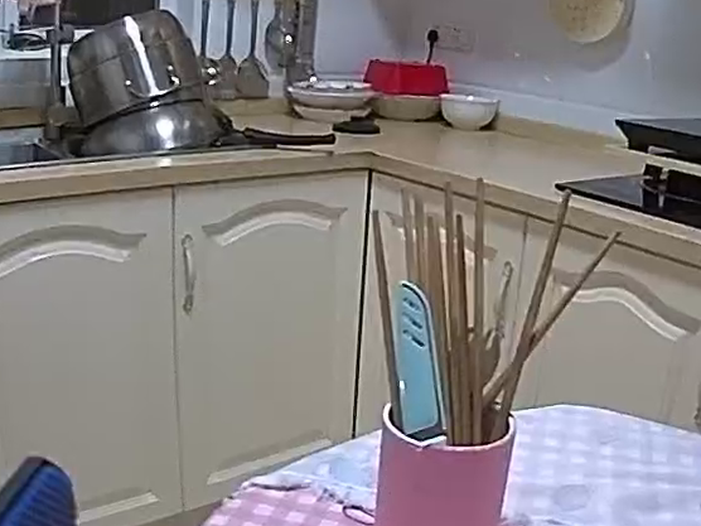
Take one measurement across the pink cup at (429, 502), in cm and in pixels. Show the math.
Physical span: about 7.5 cm
Opposite edges: (377, 496), (499, 512)
Span in the image = sqrt((499 - 377)^2 + (512 - 496)^2) = 123 px
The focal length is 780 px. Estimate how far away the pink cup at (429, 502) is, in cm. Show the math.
Distance from the camera = focal length * physical span / span in the image = 780 * 7.5 / 123 = 47.6 cm
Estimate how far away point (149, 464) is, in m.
1.390
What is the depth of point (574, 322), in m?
1.226
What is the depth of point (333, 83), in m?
2.025
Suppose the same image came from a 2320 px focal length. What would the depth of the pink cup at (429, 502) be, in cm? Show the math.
Distance from the camera = focal length * physical span / span in the image = 2320 * 7.5 / 123 = 141.5 cm
